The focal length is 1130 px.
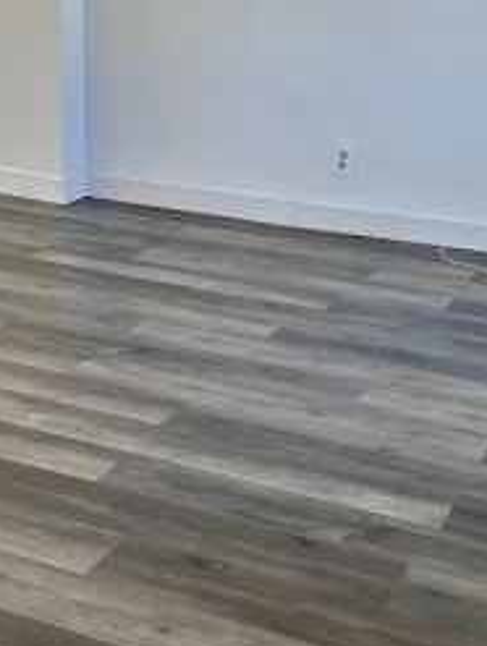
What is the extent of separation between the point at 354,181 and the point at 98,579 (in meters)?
2.65

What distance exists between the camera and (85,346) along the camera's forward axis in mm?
3368

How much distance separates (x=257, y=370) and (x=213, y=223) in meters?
1.52

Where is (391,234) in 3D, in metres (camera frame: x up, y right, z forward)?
(0.33, 0.56, 4.49)

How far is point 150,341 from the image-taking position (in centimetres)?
343

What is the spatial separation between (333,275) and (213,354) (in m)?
0.88

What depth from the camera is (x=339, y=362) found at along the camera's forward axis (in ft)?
11.0

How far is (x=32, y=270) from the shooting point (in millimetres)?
4012

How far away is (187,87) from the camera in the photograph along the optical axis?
4.68 metres

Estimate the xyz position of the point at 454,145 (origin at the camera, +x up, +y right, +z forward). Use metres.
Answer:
(0.63, 0.76, 4.30)

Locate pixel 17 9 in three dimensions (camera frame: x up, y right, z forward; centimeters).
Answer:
(125, -91, 471)

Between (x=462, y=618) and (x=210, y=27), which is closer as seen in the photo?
(x=462, y=618)

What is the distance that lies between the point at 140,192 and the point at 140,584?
9.62 ft

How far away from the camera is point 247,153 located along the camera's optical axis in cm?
465

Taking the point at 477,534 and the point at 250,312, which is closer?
the point at 477,534

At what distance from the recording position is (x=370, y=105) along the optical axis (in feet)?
14.4

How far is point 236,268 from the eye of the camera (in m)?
4.14

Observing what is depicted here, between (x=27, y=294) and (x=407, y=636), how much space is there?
211 cm

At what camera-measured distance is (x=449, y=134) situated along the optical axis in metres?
4.30

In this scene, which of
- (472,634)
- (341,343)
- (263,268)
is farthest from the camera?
(263,268)

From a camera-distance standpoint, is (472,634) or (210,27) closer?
(472,634)

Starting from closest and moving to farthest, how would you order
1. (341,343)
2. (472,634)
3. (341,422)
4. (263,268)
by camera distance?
1. (472,634)
2. (341,422)
3. (341,343)
4. (263,268)

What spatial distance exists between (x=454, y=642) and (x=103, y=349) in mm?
1608
